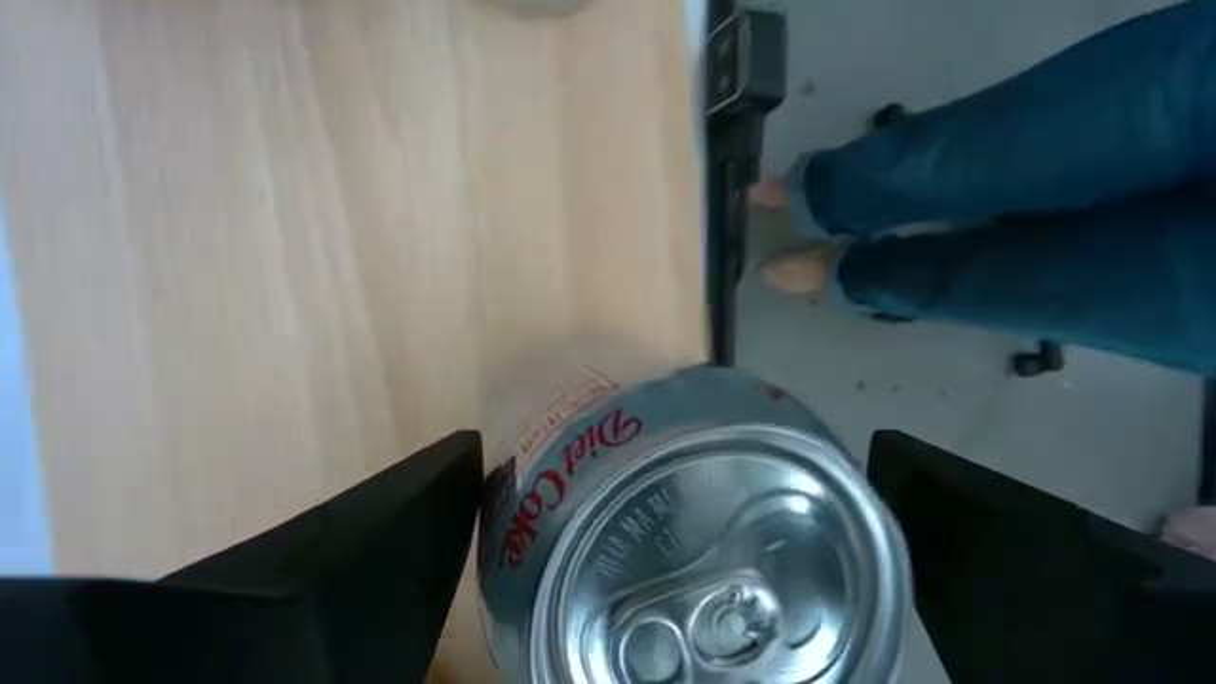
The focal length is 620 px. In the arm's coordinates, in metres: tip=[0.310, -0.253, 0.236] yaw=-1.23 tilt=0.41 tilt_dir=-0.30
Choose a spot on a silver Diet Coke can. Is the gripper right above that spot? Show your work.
Silver Diet Coke can: at (684, 553)
Spot straight below the gripper: (670, 455)
Offset right in the image ~ -0.007 m, after correcting for the viewing angle (in raw pixels, the point is right of the landing spot)
Offset up in the image ~ -0.009 m
Image right, in the arm's axes = (cos(yaw), sin(yaw)) = (cos(-1.23), sin(-1.23)) = (0.334, -0.942)
Image up, in the arm's axes = (-sin(yaw), cos(yaw)) = (0.942, 0.334)
Move = offset right * image right + offset up * image up = -0.007 * (0.334, -0.942) + (-0.009) * (0.942, 0.334) = (-0.011, 0.004) m
New position = tip + move = (0.310, -0.253) + (-0.011, 0.004) = (0.299, -0.249) m
Distance to move = sqrt((-0.011)**2 + 0.004**2) = 0.012 m
Lined up (within 0.02 m)? 0.012 < 0.02, so yes
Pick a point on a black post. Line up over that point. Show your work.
Black post: at (732, 190)
Spot straight below the gripper: (670, 455)
Offset right in the image ~ 0.118 m
Offset up in the image ~ 0.103 m
Image right, in the arm's axes = (cos(yaw), sin(yaw)) = (cos(-1.23), sin(-1.23)) = (0.334, -0.942)
Image up, in the arm's axes = (-sin(yaw), cos(yaw)) = (0.942, 0.334)
Move = offset right * image right + offset up * image up = 0.118 * (0.334, -0.942) + 0.103 * (0.942, 0.334) = (0.136, -0.077) m
New position = tip + move = (0.310, -0.253) + (0.136, -0.077) = (0.446, -0.330) m
Distance to move = sqrt(0.136**2 + (-0.077)**2) = 0.156 m
Lined up before moving (within 0.02 m)? 0.156 >= 0.02, so no
